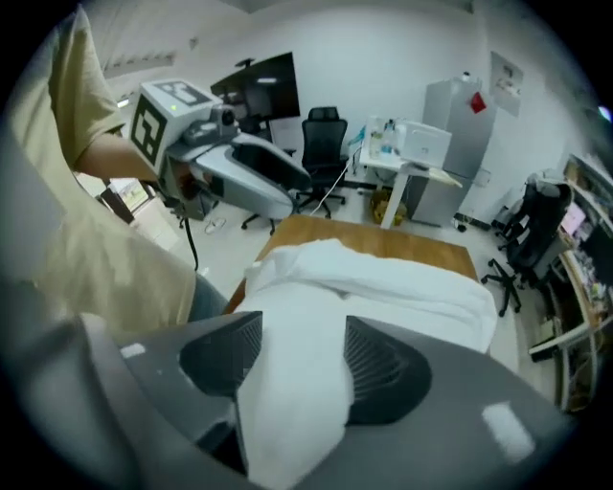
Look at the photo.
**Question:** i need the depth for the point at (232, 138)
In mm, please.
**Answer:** 144 mm

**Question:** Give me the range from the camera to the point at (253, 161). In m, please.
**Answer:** 0.177 m

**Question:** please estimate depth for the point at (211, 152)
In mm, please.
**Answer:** 114 mm

